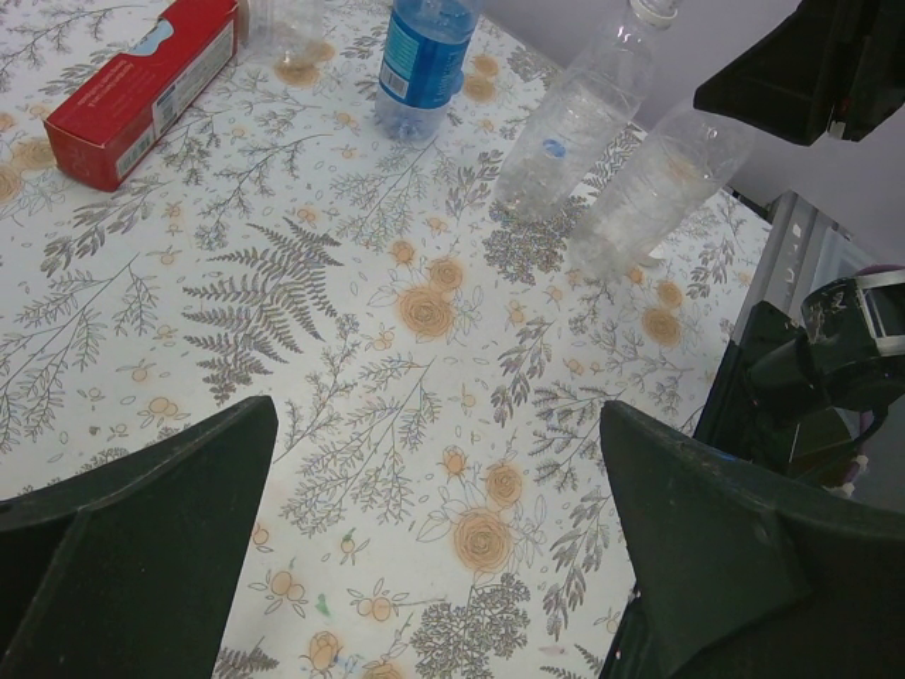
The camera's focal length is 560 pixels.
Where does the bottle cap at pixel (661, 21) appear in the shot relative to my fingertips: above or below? Above.
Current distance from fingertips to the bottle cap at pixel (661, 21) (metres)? 0.330m.
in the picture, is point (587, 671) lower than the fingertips Yes.
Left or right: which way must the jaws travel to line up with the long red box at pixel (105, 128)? Left.
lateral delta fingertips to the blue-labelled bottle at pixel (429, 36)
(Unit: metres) Left: 0.010m.
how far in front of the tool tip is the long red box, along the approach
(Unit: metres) 0.260m.
